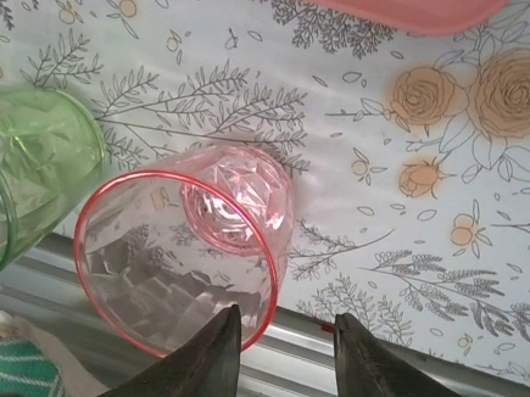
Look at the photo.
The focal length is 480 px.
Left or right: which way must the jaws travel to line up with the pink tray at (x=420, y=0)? Right.
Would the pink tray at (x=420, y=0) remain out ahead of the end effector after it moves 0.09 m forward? Yes.
